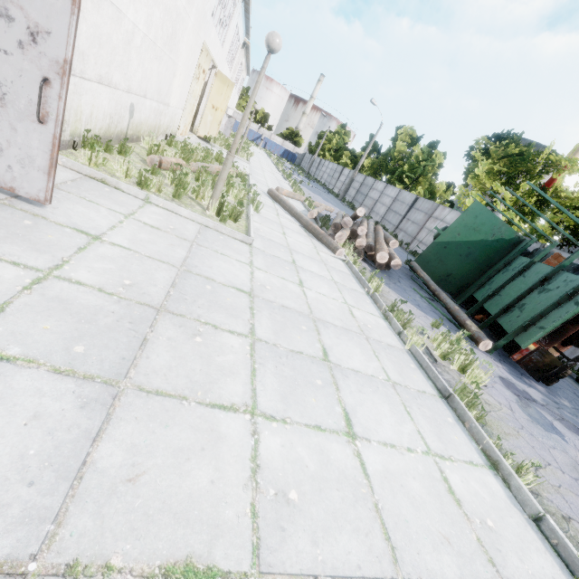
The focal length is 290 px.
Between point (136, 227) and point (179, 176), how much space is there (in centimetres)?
288

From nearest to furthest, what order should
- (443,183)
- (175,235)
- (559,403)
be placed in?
(175,235) < (559,403) < (443,183)

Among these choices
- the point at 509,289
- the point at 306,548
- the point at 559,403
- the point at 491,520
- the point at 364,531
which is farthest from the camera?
the point at 509,289

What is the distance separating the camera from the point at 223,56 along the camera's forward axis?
17547mm

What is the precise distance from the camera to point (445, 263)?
12.0 meters

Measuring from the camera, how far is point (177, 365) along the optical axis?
2.44 metres

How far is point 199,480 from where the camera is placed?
5.82 feet

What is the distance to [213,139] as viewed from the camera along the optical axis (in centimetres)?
1970

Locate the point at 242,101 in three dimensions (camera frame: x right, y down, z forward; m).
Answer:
(-10.45, -42.11, 64.94)

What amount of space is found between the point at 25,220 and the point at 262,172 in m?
17.9

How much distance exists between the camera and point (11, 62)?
276cm

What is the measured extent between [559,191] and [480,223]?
1106 cm

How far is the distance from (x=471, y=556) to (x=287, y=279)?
404cm

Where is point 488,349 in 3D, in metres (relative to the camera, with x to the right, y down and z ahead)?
(5.12, 1.54, 7.43)

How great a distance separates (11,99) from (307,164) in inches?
2575

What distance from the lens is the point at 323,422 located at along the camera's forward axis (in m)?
2.68

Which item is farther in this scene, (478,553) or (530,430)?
(530,430)

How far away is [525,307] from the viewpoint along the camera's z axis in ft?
25.5

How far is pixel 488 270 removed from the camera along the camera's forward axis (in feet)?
37.9

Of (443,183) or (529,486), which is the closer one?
(529,486)

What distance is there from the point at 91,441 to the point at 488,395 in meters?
5.85

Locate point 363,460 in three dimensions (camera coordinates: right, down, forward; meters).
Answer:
(0.64, 1.48, 2.52)
